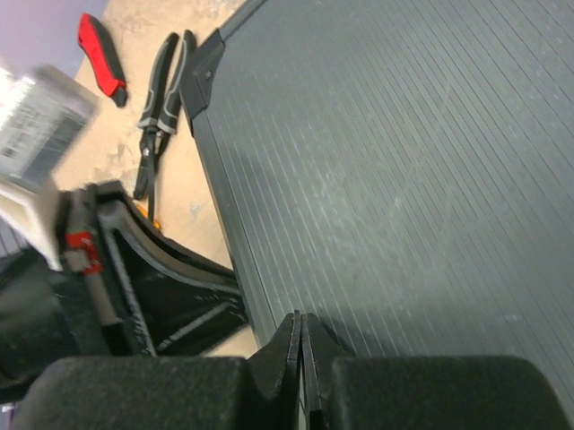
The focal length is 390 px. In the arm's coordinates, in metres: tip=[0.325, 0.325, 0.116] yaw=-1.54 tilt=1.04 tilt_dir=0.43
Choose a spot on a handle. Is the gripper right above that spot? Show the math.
Handle: at (154, 100)
Where the gripper would land: (310, 315)
Error right in the image ≈ -0.249 m
Error up in the image ≈ 0.205 m
Image right, in the arm's axes = (cos(yaw), sin(yaw)) = (cos(-1.54), sin(-1.54)) = (0.031, -1.000)
Image up, in the arm's axes = (-sin(yaw), cos(yaw)) = (1.000, 0.031)
Move = error right · image right + error up · image up = -0.249 · (0.031, -1.000) + 0.205 · (1.000, 0.031) = (0.197, 0.255) m
Goal = tip + move = (0.325, 0.325) + (0.197, 0.255) = (0.522, 0.580) m
Length of the move = √(0.197² + 0.255²) = 0.322 m
Lined up (within 0.02 m)? 0.322 ≥ 0.02, so no
